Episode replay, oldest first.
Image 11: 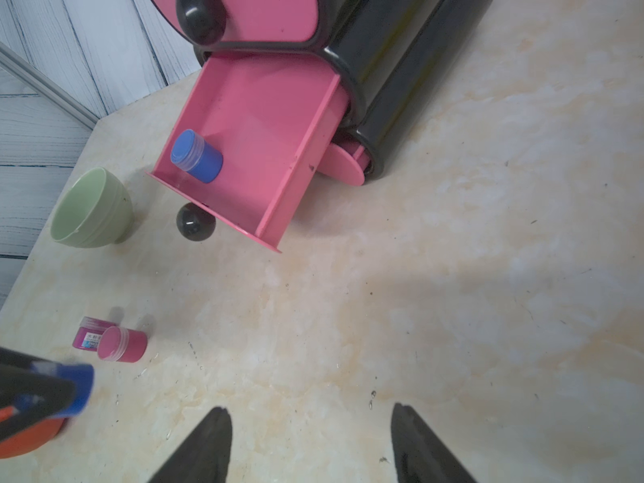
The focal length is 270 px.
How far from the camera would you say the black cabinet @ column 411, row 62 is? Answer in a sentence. Relative to the camera, the black cabinet @ column 411, row 62 sits at a depth of 221mm.
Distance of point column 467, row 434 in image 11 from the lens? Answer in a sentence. Seen from the camera, point column 467, row 434 in image 11 lies at a depth of 158mm.
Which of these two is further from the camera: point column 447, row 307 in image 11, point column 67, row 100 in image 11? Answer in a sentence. Of point column 447, row 307 in image 11 and point column 67, row 100 in image 11, the more distant from the viewpoint is point column 67, row 100 in image 11.
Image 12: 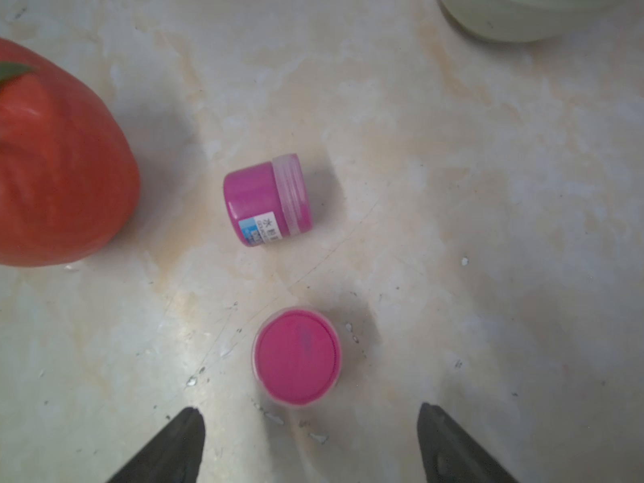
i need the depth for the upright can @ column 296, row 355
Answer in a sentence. The upright can @ column 296, row 355 is at a depth of 94mm.
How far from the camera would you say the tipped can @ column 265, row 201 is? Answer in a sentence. The camera is separated from the tipped can @ column 265, row 201 by 112mm.
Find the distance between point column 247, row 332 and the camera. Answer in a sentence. Measured from the camera, point column 247, row 332 is 128mm away.
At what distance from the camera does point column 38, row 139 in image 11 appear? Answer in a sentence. The camera sees point column 38, row 139 in image 11 at a depth of 591mm.
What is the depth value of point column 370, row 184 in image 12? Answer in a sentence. Point column 370, row 184 in image 12 has a depth from the camera of 143mm.
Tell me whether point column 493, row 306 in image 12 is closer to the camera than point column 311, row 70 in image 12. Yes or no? yes
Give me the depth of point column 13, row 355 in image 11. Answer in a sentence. The estimated depth of point column 13, row 355 in image 11 from the camera is 156mm.
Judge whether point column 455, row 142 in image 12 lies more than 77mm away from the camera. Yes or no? yes
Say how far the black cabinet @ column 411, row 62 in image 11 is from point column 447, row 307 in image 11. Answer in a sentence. The real-world distance between the black cabinet @ column 411, row 62 in image 11 and point column 447, row 307 in image 11 is approximately 177mm.
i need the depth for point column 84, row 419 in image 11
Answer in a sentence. Point column 84, row 419 in image 11 sits 282mm from the camera.
